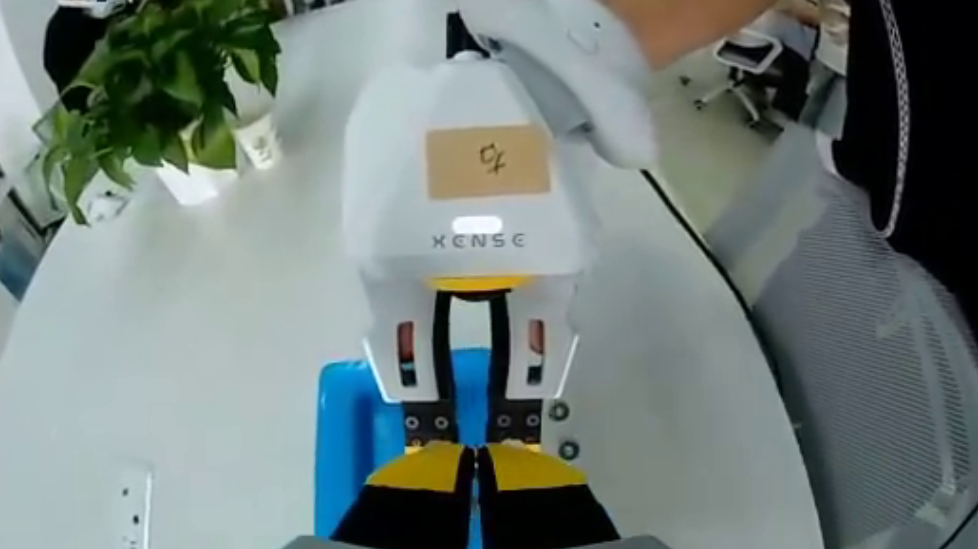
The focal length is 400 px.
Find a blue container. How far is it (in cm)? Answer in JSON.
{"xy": [361, 434], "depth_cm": 27.6}
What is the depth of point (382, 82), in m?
0.096
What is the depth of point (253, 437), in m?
0.277
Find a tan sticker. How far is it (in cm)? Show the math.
Position in the image: (479, 162)
Edges: (428, 165), (547, 158)
Size in pixels = √((547 - 428)² + (165 - 158)²) = 119 px
Physical size ≈ 2.5 cm
Distance = focal length × physical size / size in pixels = 400 × 2.5 / 119 = 8.4 cm
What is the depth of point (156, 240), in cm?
45.8
